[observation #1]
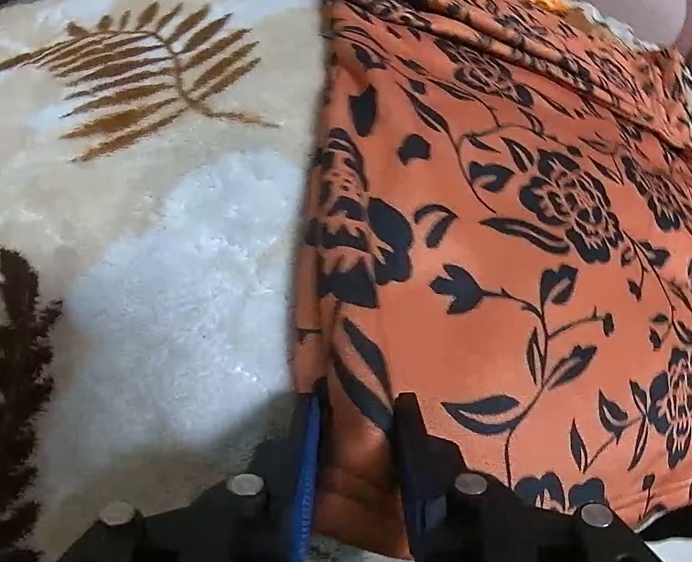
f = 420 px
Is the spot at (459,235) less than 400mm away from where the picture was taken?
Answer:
yes
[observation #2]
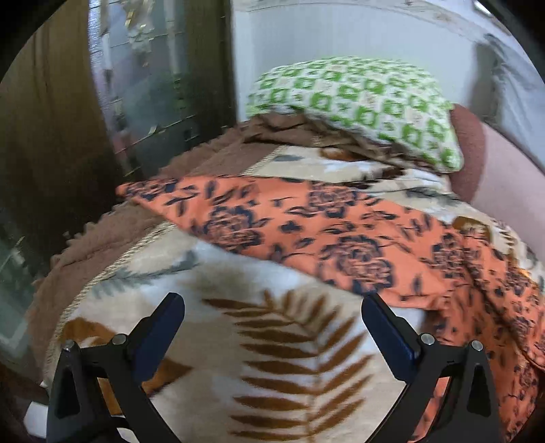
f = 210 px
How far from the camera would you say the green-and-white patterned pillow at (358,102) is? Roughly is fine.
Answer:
317mm
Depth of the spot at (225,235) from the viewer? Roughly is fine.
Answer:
223mm
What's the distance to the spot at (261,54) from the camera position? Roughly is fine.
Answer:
649mm
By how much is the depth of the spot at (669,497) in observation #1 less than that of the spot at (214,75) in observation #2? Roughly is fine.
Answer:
490mm
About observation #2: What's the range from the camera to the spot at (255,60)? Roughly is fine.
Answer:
683mm
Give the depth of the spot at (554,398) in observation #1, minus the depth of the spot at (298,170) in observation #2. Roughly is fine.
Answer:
-166mm
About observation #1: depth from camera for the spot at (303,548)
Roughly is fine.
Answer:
65mm
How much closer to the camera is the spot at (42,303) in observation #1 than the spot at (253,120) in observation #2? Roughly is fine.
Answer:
231mm
